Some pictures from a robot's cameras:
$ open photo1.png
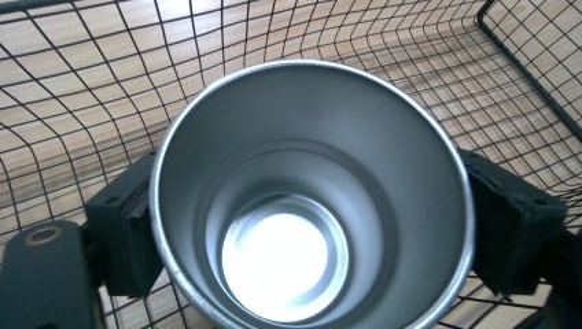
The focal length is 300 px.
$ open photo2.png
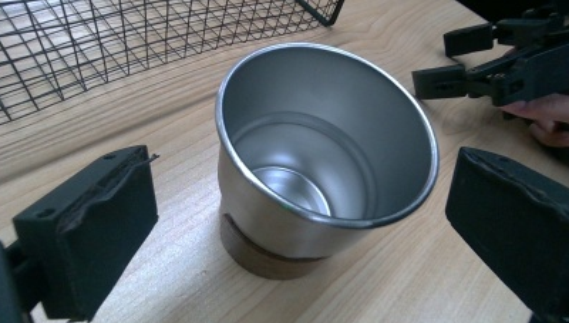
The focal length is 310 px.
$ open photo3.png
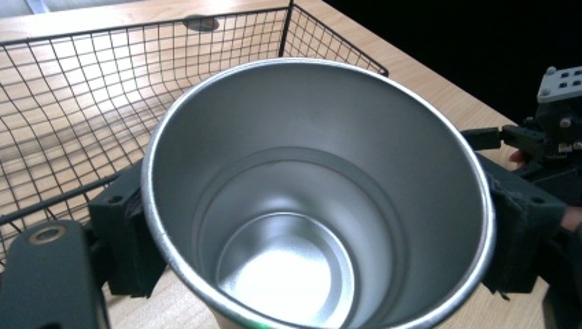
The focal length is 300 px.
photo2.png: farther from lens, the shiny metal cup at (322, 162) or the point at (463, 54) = the point at (463, 54)
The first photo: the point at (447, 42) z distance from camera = 9.0 inches
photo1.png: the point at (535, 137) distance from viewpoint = 8.0 inches
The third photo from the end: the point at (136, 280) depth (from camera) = 2.8 inches
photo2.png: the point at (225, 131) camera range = 3.6 inches
